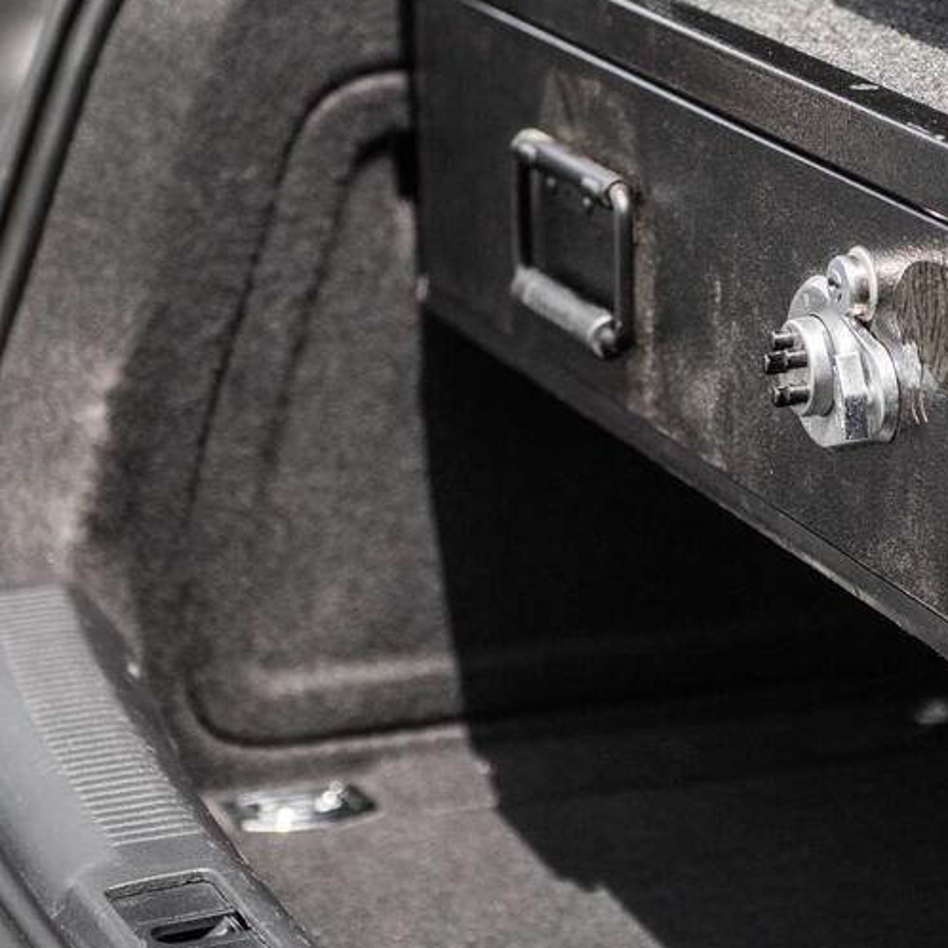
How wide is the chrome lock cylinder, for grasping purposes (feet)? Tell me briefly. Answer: My estimate is 0.2 feet.
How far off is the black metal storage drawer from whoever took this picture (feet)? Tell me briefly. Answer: 5.8 feet from the camera.
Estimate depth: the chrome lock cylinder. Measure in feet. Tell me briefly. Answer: Somewhere near 5.3 feet.
